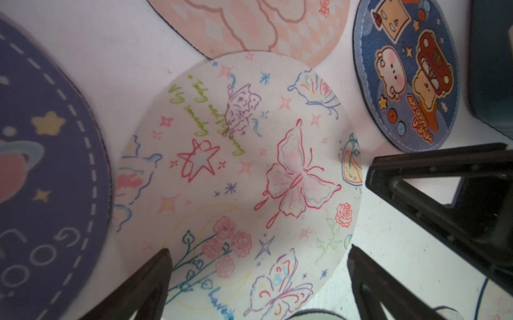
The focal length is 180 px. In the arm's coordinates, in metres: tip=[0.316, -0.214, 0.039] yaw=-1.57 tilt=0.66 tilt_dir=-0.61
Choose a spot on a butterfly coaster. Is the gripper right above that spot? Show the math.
Butterfly coaster: pixel (239, 180)
Where the gripper would land: (240, 240)
Offset right in the picture: about -0.001 m
Offset up in the picture: about 0.037 m
Picture right, in the arm's axes = (cos(yaw), sin(yaw)) = (cos(-1.57), sin(-1.57)) = (0.001, -1.000)
Picture up, in the arm's axes = (-sin(yaw), cos(yaw)) = (1.000, 0.001)
Move = offset right * picture right + offset up * picture up = -0.001 * (0.001, -1.000) + 0.037 * (1.000, 0.001) = (0.037, 0.001) m
Target = tip + move = (0.316, -0.214) + (0.037, 0.001) = (0.353, -0.213) m
Length of the move = sqrt(0.037^2 + 0.001^2) = 0.037 m
Lined up (within 0.02 m)? 0.037 >= 0.02, so no
